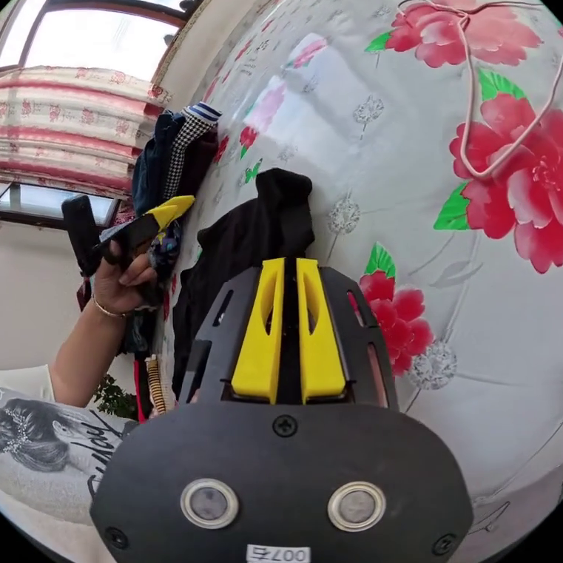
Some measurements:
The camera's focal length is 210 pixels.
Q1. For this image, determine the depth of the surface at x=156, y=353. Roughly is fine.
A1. 99 cm.

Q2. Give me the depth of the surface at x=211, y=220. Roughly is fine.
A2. 44 cm.

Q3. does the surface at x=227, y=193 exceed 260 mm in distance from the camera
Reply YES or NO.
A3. YES.

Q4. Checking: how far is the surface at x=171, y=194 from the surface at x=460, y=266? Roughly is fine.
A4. 68 cm.

